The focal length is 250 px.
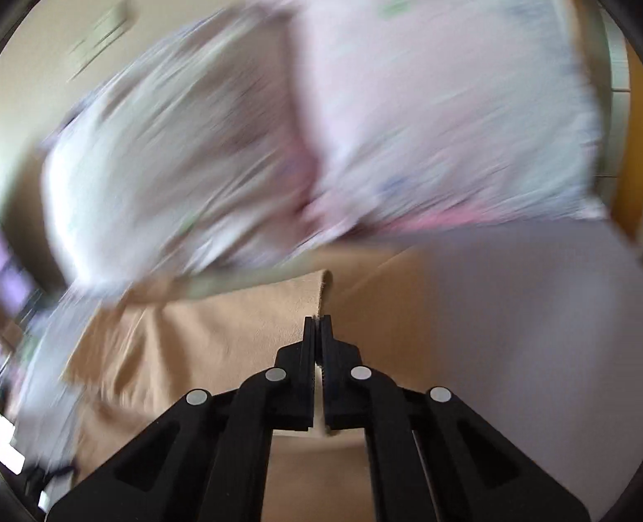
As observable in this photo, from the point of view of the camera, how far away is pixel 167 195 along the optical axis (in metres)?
0.229

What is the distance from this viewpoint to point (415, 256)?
263mm

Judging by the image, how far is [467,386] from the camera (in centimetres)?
15.4

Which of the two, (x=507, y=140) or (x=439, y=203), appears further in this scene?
(x=439, y=203)

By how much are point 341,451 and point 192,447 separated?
0.423ft

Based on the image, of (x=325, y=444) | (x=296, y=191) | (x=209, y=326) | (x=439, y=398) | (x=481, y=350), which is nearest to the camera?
(x=439, y=398)

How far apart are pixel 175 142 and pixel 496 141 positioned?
0.325 m

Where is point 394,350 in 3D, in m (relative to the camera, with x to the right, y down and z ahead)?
(0.059, 0.072, 0.190)

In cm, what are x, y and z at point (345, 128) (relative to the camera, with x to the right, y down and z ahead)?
(2.4, -12.7, 22.0)

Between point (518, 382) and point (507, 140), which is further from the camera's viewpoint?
point (507, 140)

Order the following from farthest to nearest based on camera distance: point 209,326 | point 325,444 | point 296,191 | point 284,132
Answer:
1. point 296,191
2. point 284,132
3. point 209,326
4. point 325,444

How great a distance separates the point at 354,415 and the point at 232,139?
0.832ft

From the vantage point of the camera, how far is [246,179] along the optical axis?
0.248 meters

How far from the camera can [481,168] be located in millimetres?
213

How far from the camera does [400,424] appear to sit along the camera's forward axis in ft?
0.176

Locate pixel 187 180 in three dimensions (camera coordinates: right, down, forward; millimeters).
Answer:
(-139, -84, 229)

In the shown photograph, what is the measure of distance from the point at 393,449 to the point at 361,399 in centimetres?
2.4

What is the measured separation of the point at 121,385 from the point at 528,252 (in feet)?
1.580

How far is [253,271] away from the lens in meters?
0.291

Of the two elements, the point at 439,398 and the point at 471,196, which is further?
the point at 471,196

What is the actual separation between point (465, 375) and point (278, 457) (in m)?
0.152

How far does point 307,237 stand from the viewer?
0.292 meters

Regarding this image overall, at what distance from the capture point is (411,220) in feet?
0.934
